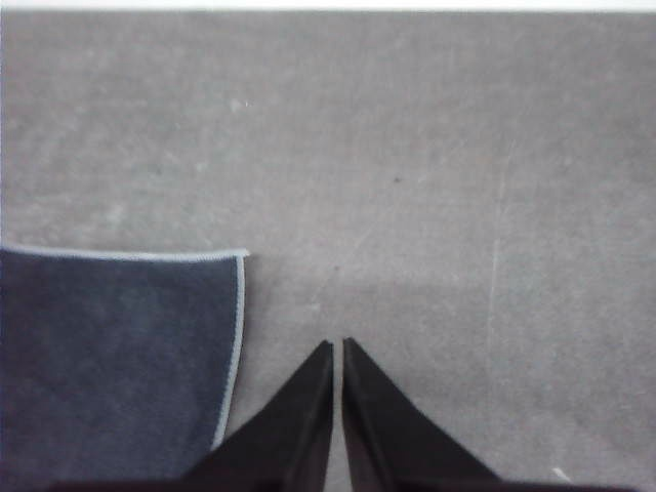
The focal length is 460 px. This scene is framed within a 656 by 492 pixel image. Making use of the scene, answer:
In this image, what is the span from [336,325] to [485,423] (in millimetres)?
121

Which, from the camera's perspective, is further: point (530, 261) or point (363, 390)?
point (530, 261)

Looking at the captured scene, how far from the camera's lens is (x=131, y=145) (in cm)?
46.2

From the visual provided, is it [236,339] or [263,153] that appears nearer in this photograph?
[236,339]

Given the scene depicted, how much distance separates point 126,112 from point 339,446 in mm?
398

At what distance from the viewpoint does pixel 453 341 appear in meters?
0.340

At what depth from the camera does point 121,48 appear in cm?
55.4

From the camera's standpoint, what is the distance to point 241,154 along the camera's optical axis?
45.2 centimetres

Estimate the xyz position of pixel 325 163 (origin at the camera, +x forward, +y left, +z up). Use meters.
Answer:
(0.442, 0.011, 0.078)

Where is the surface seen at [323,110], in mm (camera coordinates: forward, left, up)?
(484, 14, 141)

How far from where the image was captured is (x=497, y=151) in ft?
1.459

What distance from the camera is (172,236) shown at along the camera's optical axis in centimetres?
40.0

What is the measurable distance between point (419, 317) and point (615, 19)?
18.80 inches

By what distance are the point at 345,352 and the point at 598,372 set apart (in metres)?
0.281

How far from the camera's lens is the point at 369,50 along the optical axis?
540 mm

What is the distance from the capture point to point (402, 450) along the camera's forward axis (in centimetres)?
7.4

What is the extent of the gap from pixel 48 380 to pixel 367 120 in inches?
13.97

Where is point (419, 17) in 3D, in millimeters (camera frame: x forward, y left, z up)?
(575, -102, 280)

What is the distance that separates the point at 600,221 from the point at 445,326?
0.559ft

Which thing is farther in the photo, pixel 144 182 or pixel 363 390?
pixel 144 182

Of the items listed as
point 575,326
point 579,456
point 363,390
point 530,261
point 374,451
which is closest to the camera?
point 374,451

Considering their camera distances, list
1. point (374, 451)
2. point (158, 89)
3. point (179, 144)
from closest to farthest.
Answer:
1. point (374, 451)
2. point (179, 144)
3. point (158, 89)

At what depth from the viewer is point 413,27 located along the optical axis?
1.849ft
